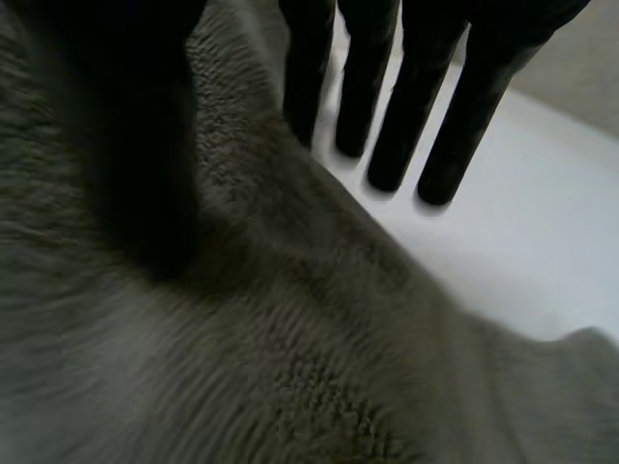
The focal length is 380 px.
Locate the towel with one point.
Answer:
(242, 339)

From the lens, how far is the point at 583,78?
1.907 ft

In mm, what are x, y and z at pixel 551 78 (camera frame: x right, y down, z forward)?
(407, -249, 625)

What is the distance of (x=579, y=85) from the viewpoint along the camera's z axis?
1.923 ft

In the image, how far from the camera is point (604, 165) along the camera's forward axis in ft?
1.459

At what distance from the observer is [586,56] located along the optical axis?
0.575 meters

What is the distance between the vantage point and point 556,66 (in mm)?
617

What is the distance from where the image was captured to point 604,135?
21.61 inches

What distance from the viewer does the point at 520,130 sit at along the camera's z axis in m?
0.500

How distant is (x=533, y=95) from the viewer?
656 millimetres

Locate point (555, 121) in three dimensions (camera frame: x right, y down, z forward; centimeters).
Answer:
(37.5, -16.2, 56.7)
